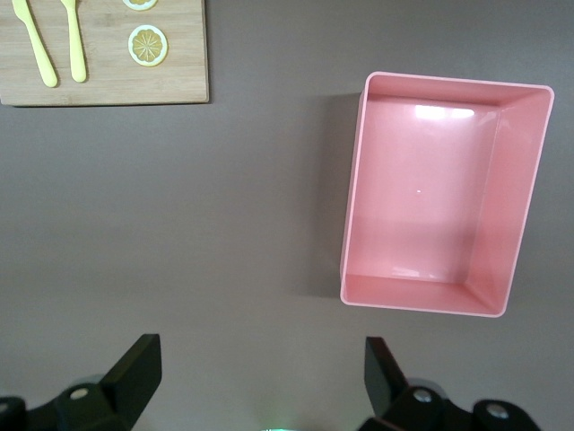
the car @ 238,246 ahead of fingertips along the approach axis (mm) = not in frame
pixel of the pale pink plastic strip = pale pink plastic strip not found
